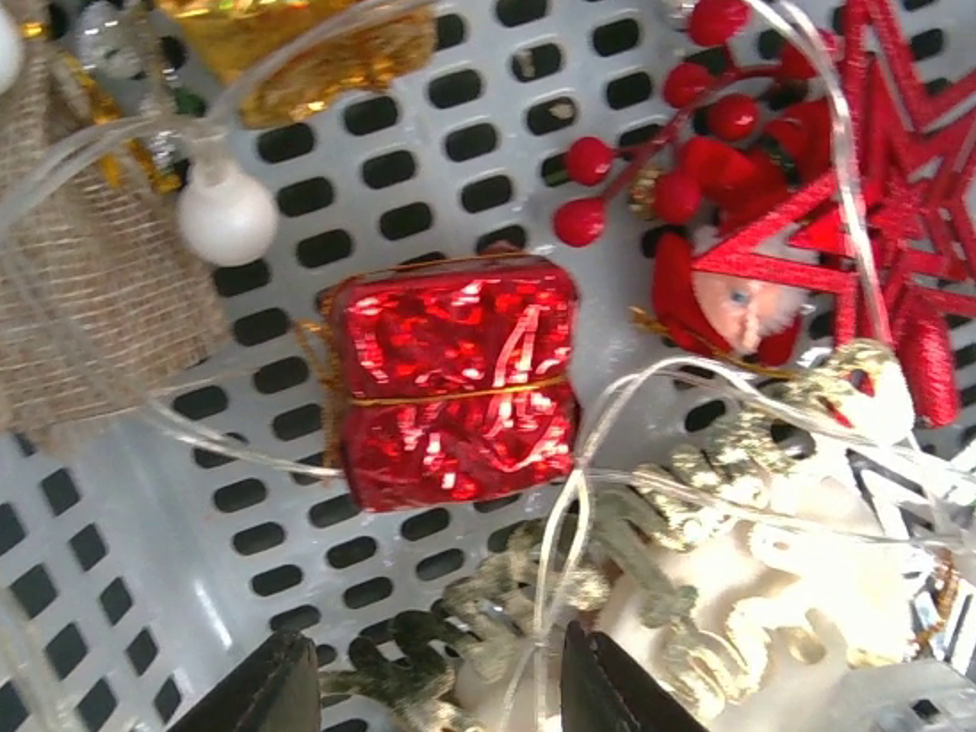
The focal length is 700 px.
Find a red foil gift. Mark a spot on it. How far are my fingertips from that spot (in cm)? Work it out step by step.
Where the fingertips would meet: at (445, 669), depth ~ 9.6 cm
Red foil gift: at (451, 349), depth ~ 9.8 cm
Ahead = object depth - fingertip depth = 9.8 - 9.6 = 0.2 cm
Right of the fingertips ~ 0.1 cm
Down from the fingertips ~ -4.4 cm
Straight-line distance = sqrt(ahead**2 + right**2 + down**2) = sqrt(0.2**2 + 0.1**2 + (-4.4)**2) = 4.4 cm
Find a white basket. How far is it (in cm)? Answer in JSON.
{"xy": [150, 556], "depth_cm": 13.2}
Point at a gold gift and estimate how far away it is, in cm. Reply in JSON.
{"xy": [234, 31], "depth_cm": 8.6}
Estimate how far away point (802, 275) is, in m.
0.119
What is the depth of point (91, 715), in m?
0.106
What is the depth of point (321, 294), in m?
0.125
